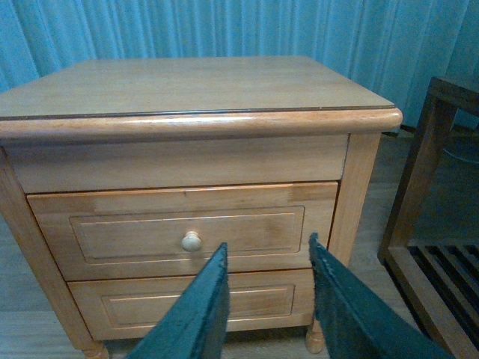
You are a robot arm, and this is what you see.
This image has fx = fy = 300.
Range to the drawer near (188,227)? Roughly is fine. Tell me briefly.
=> I'd estimate 15 in.
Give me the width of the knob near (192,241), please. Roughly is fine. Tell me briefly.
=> I'd estimate 1 in.
